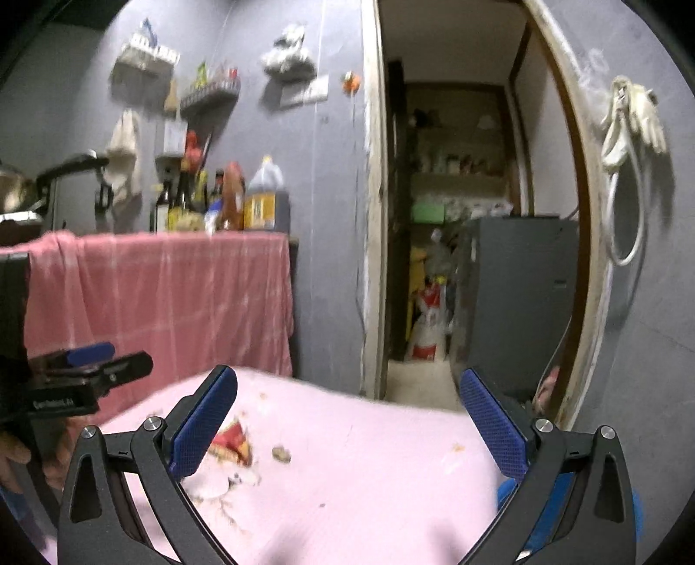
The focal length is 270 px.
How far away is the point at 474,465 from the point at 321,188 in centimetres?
73.7

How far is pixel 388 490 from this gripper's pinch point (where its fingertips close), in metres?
0.165

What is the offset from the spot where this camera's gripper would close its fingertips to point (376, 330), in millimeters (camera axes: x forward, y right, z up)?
(633, 92, -80)

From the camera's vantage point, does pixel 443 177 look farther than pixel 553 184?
Yes

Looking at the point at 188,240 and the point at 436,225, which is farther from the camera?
the point at 436,225

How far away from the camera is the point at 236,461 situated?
0.700ft

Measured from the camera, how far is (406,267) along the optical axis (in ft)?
4.995

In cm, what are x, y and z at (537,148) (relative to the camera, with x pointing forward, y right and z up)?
(116.2, 119.5, 87.6)

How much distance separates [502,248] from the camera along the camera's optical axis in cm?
90.9

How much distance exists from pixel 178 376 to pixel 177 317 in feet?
0.351

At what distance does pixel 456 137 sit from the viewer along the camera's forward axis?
5.429ft

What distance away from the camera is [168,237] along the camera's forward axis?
35.6cm

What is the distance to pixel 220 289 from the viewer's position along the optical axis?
1.589 feet

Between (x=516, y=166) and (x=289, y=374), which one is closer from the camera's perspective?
(x=289, y=374)

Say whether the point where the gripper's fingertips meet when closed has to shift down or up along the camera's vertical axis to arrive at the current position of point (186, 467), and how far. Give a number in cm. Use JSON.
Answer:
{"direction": "down", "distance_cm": 1.9}

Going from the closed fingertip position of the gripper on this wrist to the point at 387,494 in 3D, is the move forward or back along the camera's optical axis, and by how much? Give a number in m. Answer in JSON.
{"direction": "forward", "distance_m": 0.057}

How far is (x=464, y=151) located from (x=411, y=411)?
196.6 centimetres

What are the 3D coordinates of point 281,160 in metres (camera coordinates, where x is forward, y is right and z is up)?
(0.757, -0.200, 0.408)

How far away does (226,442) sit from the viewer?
0.738 ft

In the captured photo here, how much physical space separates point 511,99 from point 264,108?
1.816 metres

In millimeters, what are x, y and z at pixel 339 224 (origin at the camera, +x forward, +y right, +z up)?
(738, -15, 182)

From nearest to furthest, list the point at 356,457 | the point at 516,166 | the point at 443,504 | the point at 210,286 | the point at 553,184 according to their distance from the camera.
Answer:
1. the point at 443,504
2. the point at 356,457
3. the point at 210,286
4. the point at 553,184
5. the point at 516,166

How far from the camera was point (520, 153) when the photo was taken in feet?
4.592

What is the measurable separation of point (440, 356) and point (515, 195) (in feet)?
4.069

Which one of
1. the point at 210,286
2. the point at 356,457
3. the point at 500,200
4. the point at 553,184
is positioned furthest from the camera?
the point at 500,200

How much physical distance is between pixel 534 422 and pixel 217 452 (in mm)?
280

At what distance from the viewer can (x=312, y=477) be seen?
0.212 metres
